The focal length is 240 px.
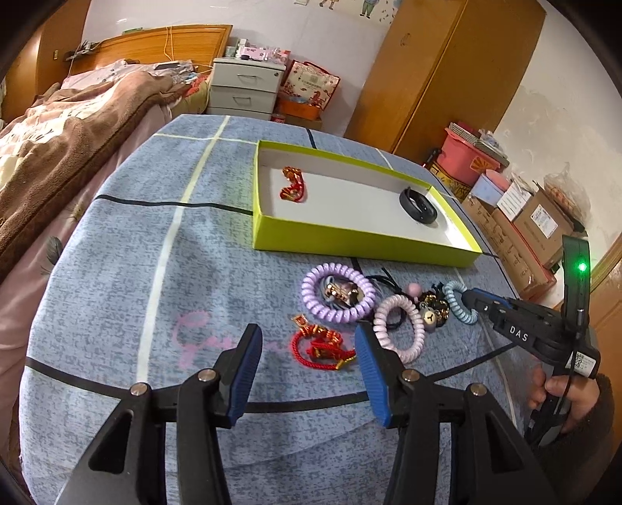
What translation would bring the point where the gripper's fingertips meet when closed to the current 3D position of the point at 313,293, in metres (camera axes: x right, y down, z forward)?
(0.004, -0.017, 0.036)

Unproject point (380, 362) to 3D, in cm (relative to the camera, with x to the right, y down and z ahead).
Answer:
(2.8, 3.6, 8.4)

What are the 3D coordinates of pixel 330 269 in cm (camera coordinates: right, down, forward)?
(1.8, 0.1, 18.3)

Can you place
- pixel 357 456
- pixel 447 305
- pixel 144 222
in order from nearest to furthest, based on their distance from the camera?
1. pixel 357 456
2. pixel 144 222
3. pixel 447 305

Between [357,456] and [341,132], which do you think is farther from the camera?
[341,132]

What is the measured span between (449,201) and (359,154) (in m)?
0.210

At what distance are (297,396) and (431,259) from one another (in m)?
0.198

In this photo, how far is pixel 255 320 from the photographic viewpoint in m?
0.148

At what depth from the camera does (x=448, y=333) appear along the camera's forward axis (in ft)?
0.617

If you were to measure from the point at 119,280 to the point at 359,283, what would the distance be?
0.570 ft

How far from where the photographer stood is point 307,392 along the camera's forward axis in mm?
125

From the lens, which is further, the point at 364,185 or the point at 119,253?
the point at 364,185

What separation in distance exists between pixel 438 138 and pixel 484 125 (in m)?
0.332

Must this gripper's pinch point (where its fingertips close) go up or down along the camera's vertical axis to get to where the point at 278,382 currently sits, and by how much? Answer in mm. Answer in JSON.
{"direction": "down", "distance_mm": 31}

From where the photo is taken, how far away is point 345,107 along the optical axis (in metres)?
1.529

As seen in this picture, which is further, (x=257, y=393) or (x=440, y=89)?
(x=440, y=89)

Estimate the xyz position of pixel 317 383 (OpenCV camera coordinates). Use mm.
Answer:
(6, 68, 130)

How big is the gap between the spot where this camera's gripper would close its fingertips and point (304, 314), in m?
0.032

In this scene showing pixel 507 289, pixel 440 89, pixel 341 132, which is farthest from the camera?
pixel 341 132

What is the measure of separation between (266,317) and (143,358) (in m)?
0.083

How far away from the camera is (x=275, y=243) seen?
17.9 centimetres

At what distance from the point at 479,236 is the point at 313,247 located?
0.358 metres

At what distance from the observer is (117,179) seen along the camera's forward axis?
0.598 feet

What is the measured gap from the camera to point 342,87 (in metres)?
1.397

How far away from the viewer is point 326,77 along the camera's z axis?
1.221m

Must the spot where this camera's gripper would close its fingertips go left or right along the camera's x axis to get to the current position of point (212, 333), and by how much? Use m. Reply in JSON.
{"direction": "left", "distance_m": 0.057}
